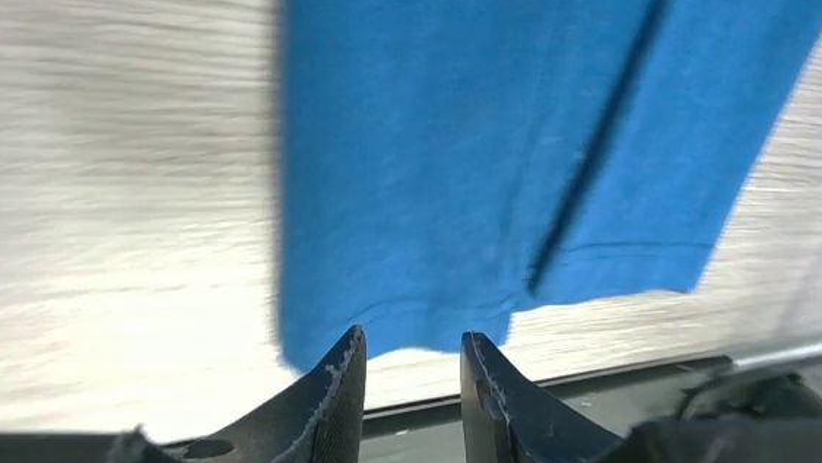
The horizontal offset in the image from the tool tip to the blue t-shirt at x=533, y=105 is 42 mm right.
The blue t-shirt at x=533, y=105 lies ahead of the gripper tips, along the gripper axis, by 96 mm.
